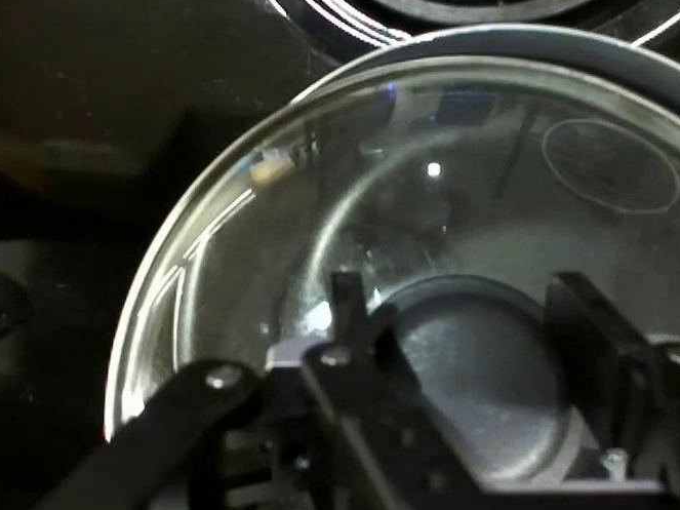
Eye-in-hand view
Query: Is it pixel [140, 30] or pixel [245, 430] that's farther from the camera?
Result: Pixel [140, 30] is the more distant one.
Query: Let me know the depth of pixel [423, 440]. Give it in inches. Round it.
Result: Estimated at 4 inches.
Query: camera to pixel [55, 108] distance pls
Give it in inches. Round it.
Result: The camera is 14 inches from pixel [55, 108].
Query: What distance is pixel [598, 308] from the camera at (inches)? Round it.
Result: It's 6 inches away.
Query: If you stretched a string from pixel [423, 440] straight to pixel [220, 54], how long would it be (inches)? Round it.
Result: 11 inches or so.
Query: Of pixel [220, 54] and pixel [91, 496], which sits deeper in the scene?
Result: Pixel [220, 54], I'd say.
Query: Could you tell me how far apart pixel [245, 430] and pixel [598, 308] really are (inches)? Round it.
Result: Roughly 3 inches in a straight line.
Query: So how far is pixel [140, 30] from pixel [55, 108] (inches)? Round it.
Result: It's about 2 inches.
